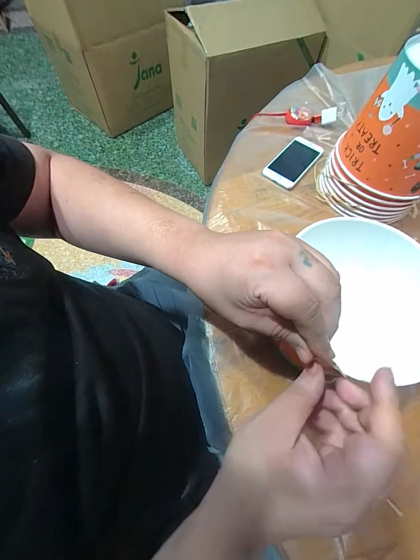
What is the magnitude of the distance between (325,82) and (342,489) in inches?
29.03

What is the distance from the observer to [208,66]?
0.94m

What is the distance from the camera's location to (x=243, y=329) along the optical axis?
343 mm

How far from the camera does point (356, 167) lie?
0.36 m

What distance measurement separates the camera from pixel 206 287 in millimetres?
210

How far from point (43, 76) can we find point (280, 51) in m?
1.80

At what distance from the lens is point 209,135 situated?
1312 millimetres

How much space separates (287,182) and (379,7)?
1138mm

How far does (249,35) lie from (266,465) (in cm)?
148.3

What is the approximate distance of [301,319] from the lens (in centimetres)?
16.6

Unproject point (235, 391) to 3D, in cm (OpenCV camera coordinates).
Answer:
(3.3, 14.1, 31.6)

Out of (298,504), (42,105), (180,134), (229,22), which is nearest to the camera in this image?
(298,504)

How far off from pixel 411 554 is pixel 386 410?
23.5cm

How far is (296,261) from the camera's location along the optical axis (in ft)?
0.56

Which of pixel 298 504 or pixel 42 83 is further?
pixel 42 83

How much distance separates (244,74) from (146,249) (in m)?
1.10

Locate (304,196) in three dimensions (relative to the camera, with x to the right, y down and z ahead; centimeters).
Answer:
(17.1, -14.8, 44.1)

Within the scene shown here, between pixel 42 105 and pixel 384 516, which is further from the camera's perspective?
pixel 42 105

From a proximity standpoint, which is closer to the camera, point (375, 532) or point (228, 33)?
point (375, 532)

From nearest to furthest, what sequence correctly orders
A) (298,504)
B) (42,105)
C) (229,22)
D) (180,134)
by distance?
(298,504) → (229,22) → (180,134) → (42,105)

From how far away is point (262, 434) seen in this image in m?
0.18

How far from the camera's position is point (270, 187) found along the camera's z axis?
44.9 cm

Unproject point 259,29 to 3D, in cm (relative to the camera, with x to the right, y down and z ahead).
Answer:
(21.6, -107.0, 104.7)
